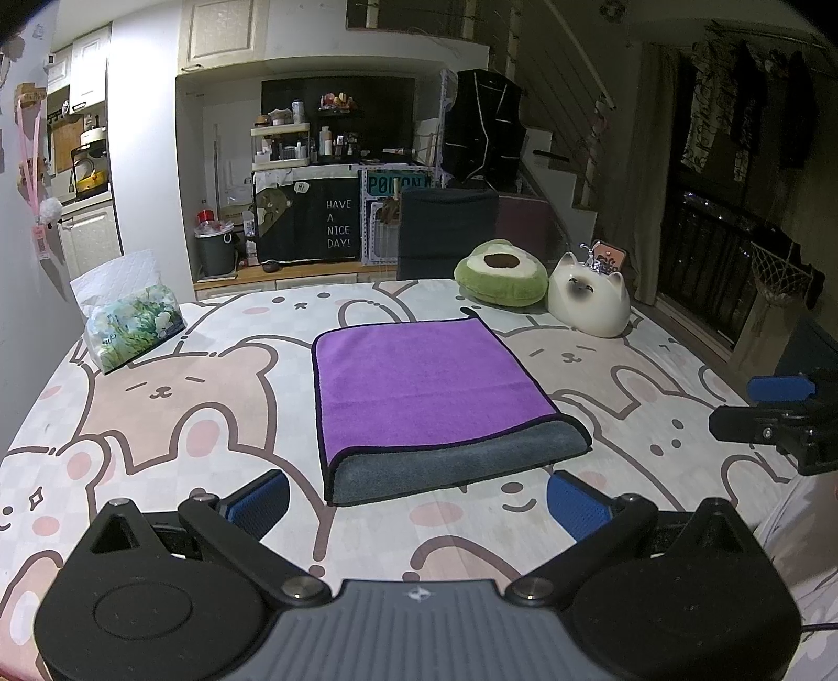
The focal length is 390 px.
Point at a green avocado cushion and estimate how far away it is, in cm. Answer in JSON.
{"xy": [500, 281], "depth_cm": 67.6}
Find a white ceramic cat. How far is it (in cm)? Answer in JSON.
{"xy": [590, 299], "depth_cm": 64.0}
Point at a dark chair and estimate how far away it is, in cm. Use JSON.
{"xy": [448, 231], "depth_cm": 136.2}
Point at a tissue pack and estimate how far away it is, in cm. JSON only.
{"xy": [131, 315], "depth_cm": 51.2}
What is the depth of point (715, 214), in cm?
207.5
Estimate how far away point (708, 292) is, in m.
2.318
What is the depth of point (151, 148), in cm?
144.0
